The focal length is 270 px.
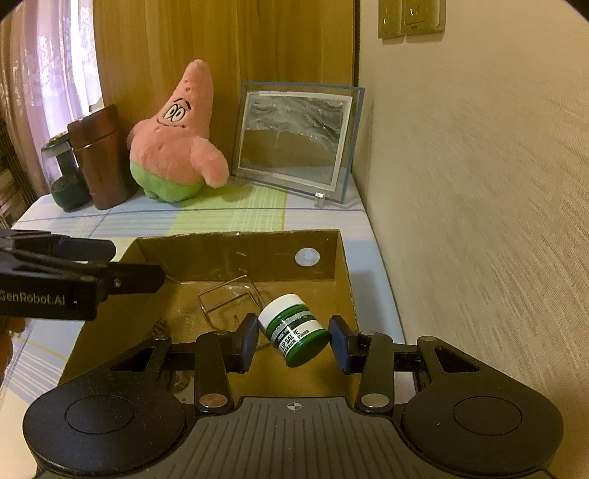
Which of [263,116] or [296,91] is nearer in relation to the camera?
[296,91]

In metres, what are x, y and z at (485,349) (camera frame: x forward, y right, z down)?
(0.119, 0.107, 0.052)

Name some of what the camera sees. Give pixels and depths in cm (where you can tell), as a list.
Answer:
- rack [228,299]: 27.7 cm
- jar [293,330]: 12.6 cm
- brown canister [99,158]: 39.6 cm
- box [343,274]

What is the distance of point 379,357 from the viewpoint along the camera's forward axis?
78 mm

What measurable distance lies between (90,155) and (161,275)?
416mm

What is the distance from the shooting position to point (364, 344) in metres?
0.097

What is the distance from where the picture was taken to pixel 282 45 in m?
0.367

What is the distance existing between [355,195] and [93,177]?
0.484 meters

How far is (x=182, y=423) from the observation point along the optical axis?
0.047 meters

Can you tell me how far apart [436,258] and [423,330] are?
6.1 cm

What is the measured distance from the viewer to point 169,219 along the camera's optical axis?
1.325ft

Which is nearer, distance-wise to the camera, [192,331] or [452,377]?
[452,377]

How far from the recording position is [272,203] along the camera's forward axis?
420mm

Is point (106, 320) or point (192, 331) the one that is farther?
point (192, 331)

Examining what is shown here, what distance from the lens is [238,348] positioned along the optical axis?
0.092 meters

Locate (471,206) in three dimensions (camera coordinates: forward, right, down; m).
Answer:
(0.139, 0.108, -0.029)

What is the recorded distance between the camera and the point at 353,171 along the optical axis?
494 millimetres

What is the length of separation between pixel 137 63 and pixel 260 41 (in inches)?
9.39
